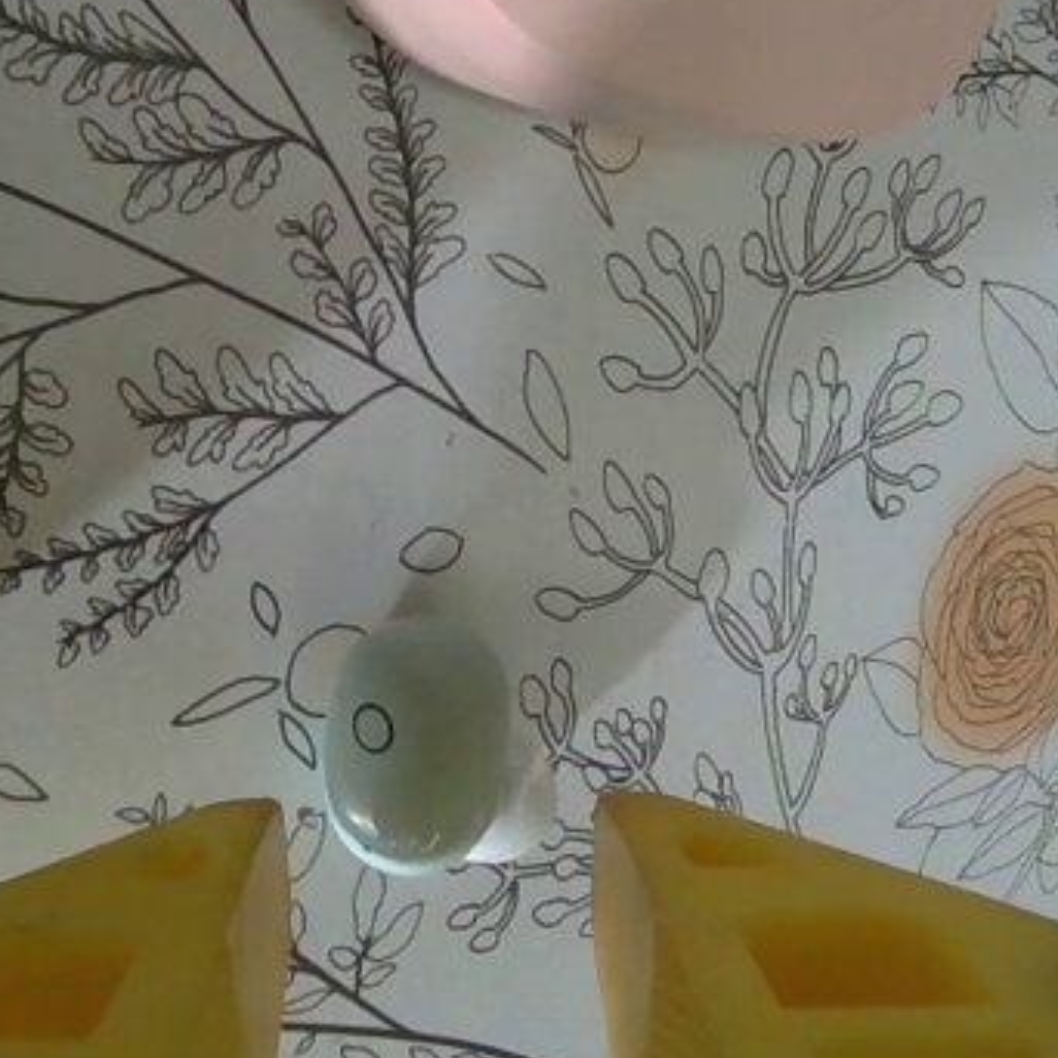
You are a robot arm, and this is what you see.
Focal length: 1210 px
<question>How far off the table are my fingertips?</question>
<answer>1.8 centimeters</answer>
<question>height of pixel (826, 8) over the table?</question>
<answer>2.6 centimeters</answer>
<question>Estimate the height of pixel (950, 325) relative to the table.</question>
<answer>0.0 centimeters</answer>
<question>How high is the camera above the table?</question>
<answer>9.2 centimeters</answer>
